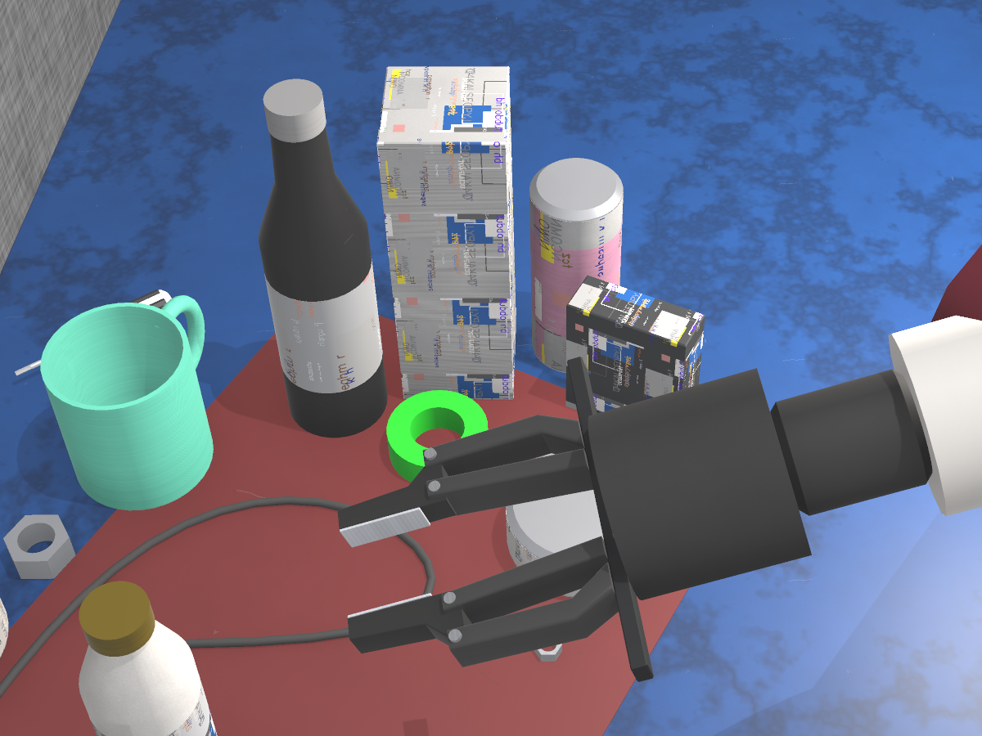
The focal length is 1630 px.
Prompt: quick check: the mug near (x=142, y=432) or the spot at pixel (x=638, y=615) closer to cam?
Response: The spot at pixel (x=638, y=615)

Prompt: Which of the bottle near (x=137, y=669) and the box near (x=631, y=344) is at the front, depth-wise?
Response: The bottle

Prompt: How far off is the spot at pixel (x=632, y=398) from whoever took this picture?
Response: ~37.3 inches

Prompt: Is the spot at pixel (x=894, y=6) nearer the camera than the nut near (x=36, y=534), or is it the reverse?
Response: The nut near (x=36, y=534)

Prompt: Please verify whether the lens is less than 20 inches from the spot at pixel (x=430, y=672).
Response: No

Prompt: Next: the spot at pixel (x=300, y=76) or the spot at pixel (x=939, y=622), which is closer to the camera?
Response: The spot at pixel (x=939, y=622)

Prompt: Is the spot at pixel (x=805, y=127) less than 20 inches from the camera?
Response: No

